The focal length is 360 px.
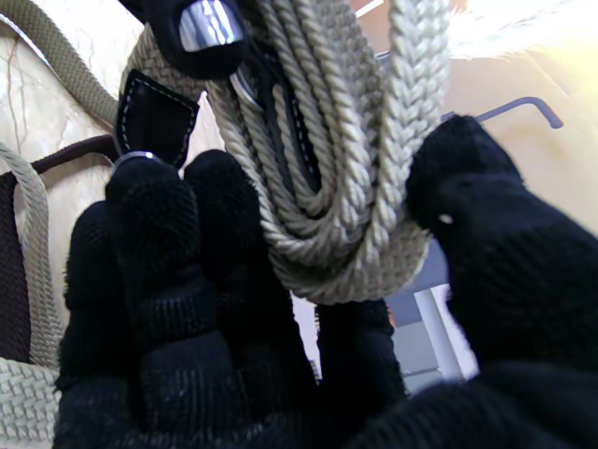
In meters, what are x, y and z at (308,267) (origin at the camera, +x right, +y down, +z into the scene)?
(0.002, 0.011, 0.095)

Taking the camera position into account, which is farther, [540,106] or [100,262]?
[540,106]

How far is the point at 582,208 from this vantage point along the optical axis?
38.9cm

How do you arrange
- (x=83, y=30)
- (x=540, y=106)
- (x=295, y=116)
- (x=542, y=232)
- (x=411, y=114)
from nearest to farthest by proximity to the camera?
(x=542, y=232) → (x=411, y=114) → (x=295, y=116) → (x=83, y=30) → (x=540, y=106)

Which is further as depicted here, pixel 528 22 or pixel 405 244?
pixel 528 22

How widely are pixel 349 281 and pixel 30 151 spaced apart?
0.287m

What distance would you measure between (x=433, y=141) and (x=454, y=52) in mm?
588

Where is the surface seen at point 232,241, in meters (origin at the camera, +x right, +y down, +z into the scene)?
(-0.017, 0.004, 0.091)

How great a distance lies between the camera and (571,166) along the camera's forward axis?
0.419m

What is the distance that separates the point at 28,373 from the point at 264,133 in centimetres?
15.2

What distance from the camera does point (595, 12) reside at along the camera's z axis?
19.98 inches

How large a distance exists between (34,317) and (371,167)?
244mm

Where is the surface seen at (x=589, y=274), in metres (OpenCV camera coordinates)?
(0.041, 0.007, 0.054)

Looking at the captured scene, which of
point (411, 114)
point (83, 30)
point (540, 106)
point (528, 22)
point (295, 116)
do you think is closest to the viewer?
point (411, 114)

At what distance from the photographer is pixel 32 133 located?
269 mm

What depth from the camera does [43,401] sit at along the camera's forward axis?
0.498ft

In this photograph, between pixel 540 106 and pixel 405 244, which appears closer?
pixel 405 244

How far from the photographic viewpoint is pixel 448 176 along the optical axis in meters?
0.076

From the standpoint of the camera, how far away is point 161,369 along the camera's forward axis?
0.073 m

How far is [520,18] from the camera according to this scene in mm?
554

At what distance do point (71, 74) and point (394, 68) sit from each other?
35.3 centimetres

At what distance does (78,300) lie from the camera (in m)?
0.085

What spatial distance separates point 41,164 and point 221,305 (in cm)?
25.7
